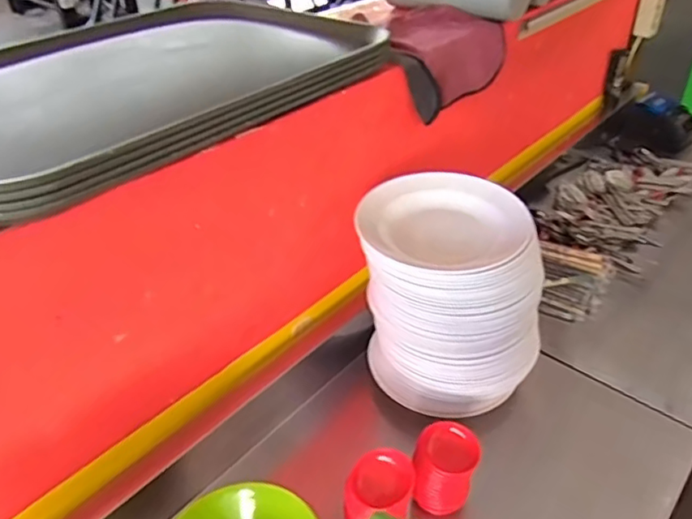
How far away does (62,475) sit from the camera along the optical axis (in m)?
0.68

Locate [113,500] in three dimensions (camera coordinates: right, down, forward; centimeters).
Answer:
(-28.0, 29.3, 75.4)

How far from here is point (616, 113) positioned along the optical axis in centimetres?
159.2

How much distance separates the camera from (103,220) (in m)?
0.59

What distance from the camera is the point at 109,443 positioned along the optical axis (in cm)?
71.8

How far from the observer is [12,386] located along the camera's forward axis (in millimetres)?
593

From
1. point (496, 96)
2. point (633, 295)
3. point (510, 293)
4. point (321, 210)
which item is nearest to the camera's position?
point (510, 293)

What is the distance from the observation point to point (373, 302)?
79.6 centimetres

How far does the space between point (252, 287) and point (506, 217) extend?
0.35m

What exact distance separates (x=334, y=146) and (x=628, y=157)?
99.0cm

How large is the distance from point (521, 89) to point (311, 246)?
85.4 cm

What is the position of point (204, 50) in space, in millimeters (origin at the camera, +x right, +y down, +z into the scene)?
(-184, -274, 807)

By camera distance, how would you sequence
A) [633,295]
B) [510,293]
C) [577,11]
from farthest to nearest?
[577,11] > [633,295] > [510,293]

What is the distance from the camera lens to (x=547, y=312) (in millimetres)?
1031

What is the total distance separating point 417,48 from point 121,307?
0.54 metres

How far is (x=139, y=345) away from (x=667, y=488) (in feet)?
2.27

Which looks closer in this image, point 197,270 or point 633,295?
point 197,270

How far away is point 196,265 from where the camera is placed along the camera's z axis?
0.70 meters

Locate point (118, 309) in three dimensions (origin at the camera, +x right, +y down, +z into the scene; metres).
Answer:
(-0.233, 0.051, 0.639)

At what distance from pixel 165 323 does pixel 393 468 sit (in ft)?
1.00

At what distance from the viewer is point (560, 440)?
33.14 inches

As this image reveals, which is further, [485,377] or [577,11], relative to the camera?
[577,11]
